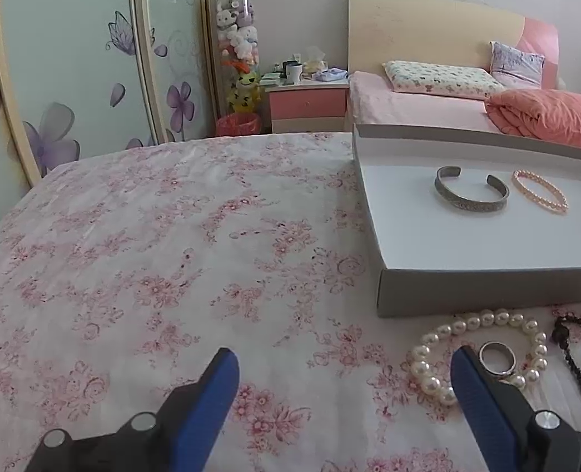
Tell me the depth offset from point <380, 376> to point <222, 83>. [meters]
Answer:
by 1.88m
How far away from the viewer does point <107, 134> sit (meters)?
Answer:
I'd say 1.10m.
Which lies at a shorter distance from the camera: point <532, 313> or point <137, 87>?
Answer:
Closer: point <532, 313>
